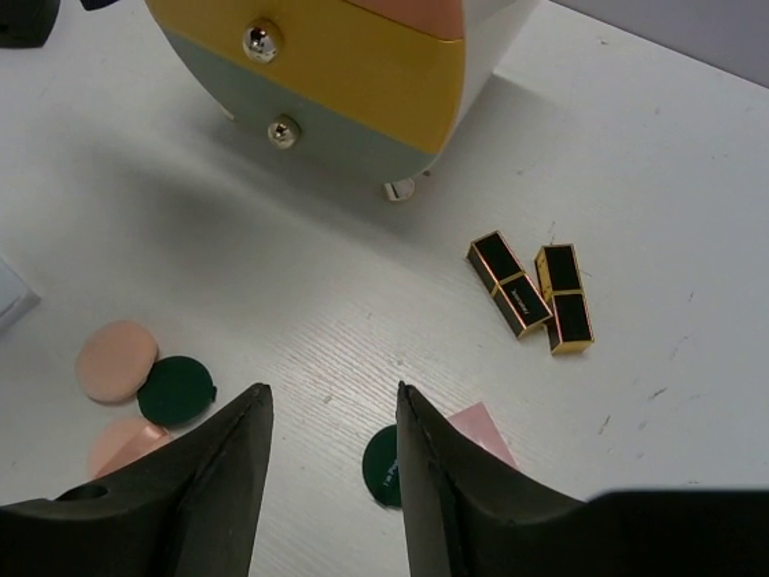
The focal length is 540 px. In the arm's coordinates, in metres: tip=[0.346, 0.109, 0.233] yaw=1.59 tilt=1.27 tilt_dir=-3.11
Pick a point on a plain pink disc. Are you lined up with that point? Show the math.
Plain pink disc: at (116, 360)
Going straight down, the gripper lands at: (357, 486)
Offset right in the picture ≈ -0.169 m
Offset up in the picture ≈ 0.082 m
Picture right, in the arm's axes = (cos(yaw), sin(yaw)) = (cos(1.59), sin(1.59)) = (-0.019, 1.000)
Picture up, in the arm's axes = (-sin(yaw), cos(yaw)) = (-1.000, -0.019)
Move = offset right · picture right + offset up · picture up = -0.169 · (-0.019, 1.000) + 0.082 · (-1.000, -0.019) = (-0.079, -0.171) m
Target = tip + move = (0.346, 0.109) + (-0.079, -0.171) = (0.267, -0.062) m
Length of the move = √((-0.079)² + (-0.171)²) = 0.188 m
Lined up (within 0.02 m)? 0.188 ≥ 0.02, so no
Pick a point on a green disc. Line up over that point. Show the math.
Green disc: at (177, 392)
Going straight down, the gripper lands at: (357, 486)
Offset right in the picture ≈ -0.124 m
Offset up in the picture ≈ 0.060 m
Picture right, in the arm's axes = (cos(yaw), sin(yaw)) = (cos(1.59), sin(1.59)) = (-0.019, 1.000)
Picture up, in the arm's axes = (-sin(yaw), cos(yaw)) = (-1.000, -0.019)
Move = offset right · picture right + offset up · picture up = -0.124 · (-0.019, 1.000) + 0.060 · (-1.000, -0.019) = (-0.058, -0.125) m
Target = tip + move = (0.346, 0.109) + (-0.058, -0.125) = (0.288, -0.016) m
Length of the move = √((-0.058)² + (-0.125)²) = 0.138 m
Lined up before moving (within 0.02 m)? 0.138 ≥ 0.02, so no
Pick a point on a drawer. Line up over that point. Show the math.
Drawer: at (378, 72)
Going straight down, the gripper lands at: (357, 486)
Offset right in the picture ≈ 0.014 m
Offset up in the picture ≈ 0.194 m
Picture right, in the arm's axes = (cos(yaw), sin(yaw)) = (cos(1.59), sin(1.59)) = (-0.019, 1.000)
Picture up, in the arm's axes = (-sin(yaw), cos(yaw)) = (-1.000, -0.019)
Move = offset right · picture right + offset up · picture up = 0.014 · (-0.019, 1.000) + 0.194 · (-1.000, -0.019) = (-0.194, 0.010) m
Target = tip + move = (0.346, 0.109) + (-0.194, 0.010) = (0.152, 0.119) m
Length of the move = √((-0.194)² + 0.010²) = 0.194 m
Lined up before moving (within 0.02 m)? 0.194 ≥ 0.02, so no
